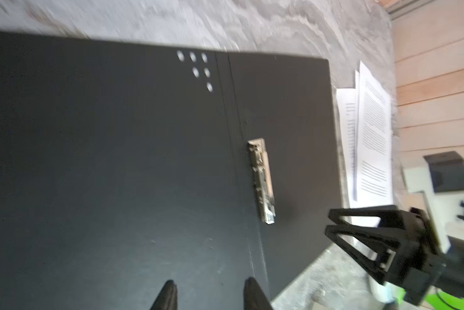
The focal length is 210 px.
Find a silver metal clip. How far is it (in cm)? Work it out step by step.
Pixel: (261, 169)
Endpoints: (256, 139), (269, 223)
Apparent size = sqrt((269 - 256)^2 + (223 - 139)^2) = 85 px
True size ≈ 10.4 cm
Distance from the camera = focal length * true size / apparent size = 210 * 10.4 / 85 = 25.7 cm
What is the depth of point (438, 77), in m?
0.603
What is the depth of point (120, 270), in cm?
17.9
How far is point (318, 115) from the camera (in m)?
0.367
